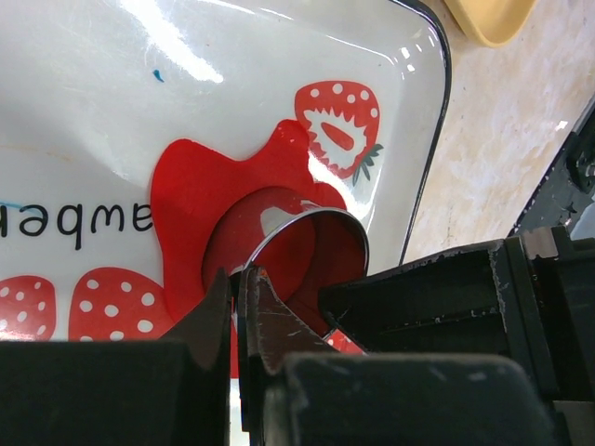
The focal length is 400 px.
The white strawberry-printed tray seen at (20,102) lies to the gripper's left.
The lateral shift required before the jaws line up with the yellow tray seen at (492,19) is 15 cm right.
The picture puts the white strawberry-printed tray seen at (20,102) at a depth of 12 cm.
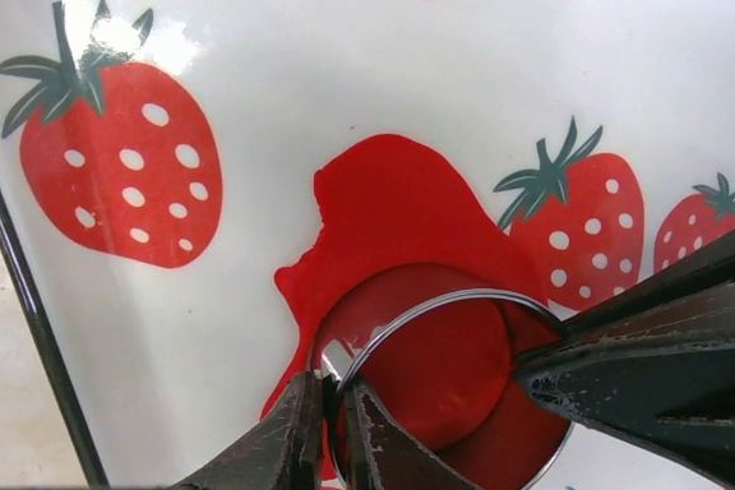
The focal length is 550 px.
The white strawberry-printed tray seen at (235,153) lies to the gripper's left.
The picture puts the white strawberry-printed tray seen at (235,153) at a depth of 14 cm.
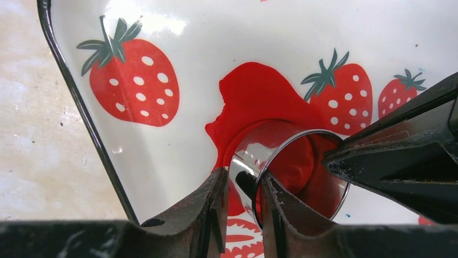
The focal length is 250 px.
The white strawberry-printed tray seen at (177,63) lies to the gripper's left.
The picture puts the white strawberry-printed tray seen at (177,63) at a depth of 15 cm.
